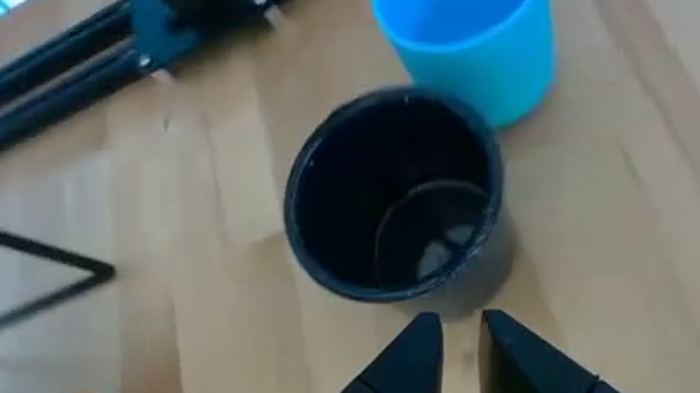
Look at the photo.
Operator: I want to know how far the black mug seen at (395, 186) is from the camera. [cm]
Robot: about 31.8 cm
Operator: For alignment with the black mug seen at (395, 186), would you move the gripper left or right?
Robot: left
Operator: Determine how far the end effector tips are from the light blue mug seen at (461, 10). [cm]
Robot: about 23.3 cm
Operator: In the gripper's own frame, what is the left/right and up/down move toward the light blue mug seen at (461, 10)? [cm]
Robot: right 1.6 cm, up 7.4 cm
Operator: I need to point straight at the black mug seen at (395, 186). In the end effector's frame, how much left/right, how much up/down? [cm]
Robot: left 2.1 cm, down 2.2 cm
